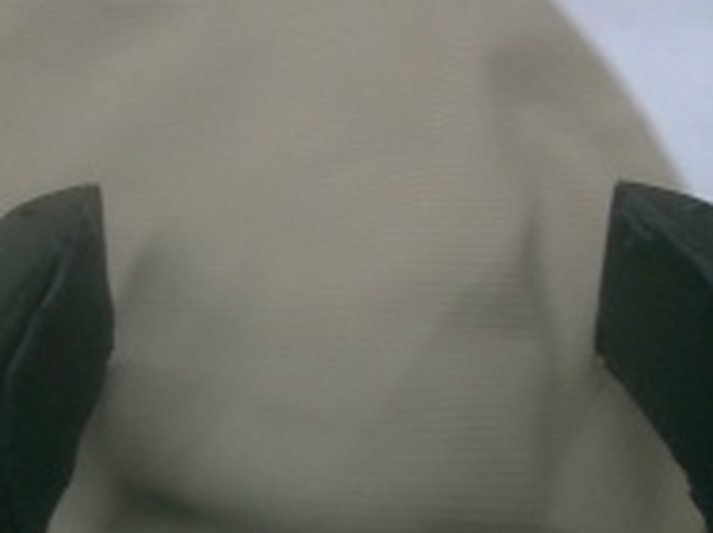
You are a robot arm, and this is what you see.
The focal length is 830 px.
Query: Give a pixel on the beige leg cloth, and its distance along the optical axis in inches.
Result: (36, 17), 6.2 inches
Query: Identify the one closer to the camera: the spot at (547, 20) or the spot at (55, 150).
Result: The spot at (55, 150) is the nearer one.
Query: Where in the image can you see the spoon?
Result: No spoon in view, so I can't say.
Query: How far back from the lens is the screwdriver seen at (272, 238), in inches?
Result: There isn't a screwdriver in this view.
